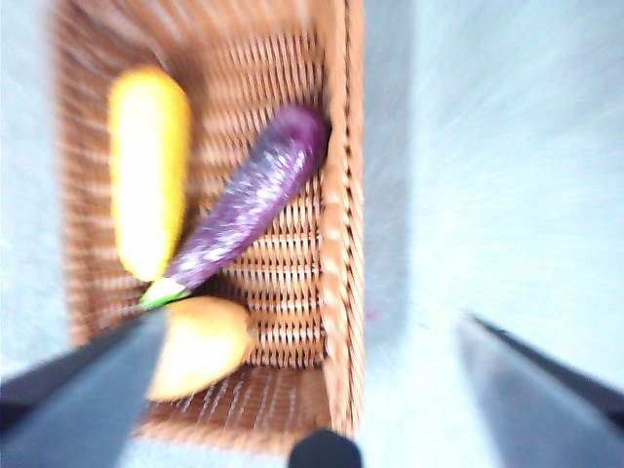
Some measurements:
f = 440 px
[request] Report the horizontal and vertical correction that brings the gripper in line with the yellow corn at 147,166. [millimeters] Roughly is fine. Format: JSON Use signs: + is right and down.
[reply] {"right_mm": -105, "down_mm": -13}
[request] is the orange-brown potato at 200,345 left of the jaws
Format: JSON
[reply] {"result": true}
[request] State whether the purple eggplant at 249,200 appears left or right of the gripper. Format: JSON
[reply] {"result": "left"}
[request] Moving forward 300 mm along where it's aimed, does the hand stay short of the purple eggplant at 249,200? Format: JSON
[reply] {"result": false}
